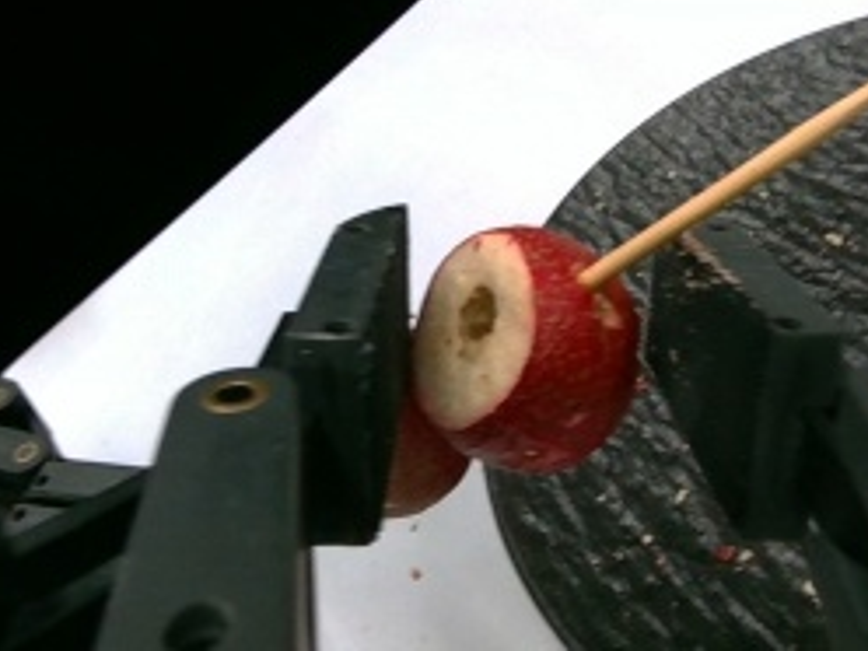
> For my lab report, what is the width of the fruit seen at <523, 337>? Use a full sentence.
To grasp the fruit seen at <523, 337>, the gripper must open about 1.1 in.
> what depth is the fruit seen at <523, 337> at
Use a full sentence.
The distance between the camera and the fruit seen at <523, 337> comes out to 3.4 in.
